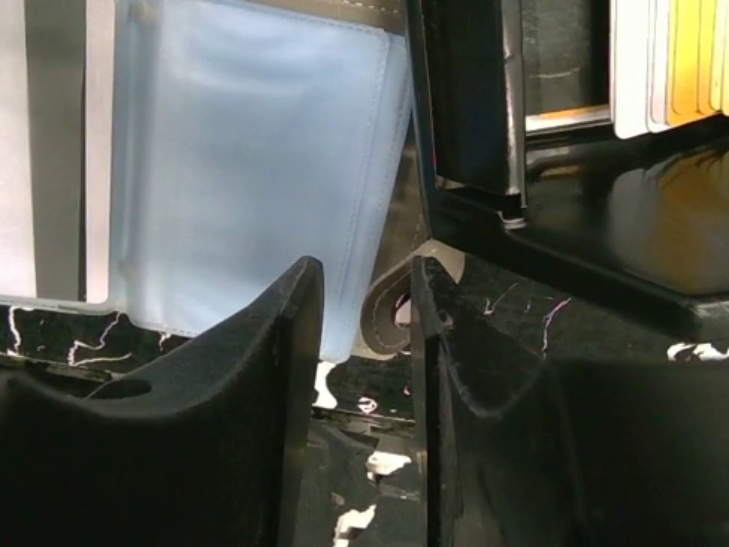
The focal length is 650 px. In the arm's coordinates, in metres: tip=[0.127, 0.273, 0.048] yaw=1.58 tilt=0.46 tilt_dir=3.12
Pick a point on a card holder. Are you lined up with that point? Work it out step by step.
Card holder: pixel (133, 99)
Spot straight below the gripper: (364, 213)
Gap right in the image ~ -0.058 m
Gap up in the image ~ 0.033 m
Image right, in the arm's axes = (cos(yaw), sin(yaw)) = (cos(1.58), sin(1.58)) = (-0.009, 1.000)
Image up, in the arm's axes = (-sin(yaw), cos(yaw)) = (-1.000, -0.009)
Move = gap right * image right + gap up * image up = -0.058 * (-0.009, 1.000) + 0.033 * (-1.000, -0.009) = (-0.032, -0.058) m
New position = tip + move = (0.127, 0.273) + (-0.032, -0.058) = (0.095, 0.215) m
Length of the move = sqrt((-0.032)**2 + (-0.058)**2) = 0.066 m
Lined up (within 0.02 m)? 0.066 >= 0.02, so no
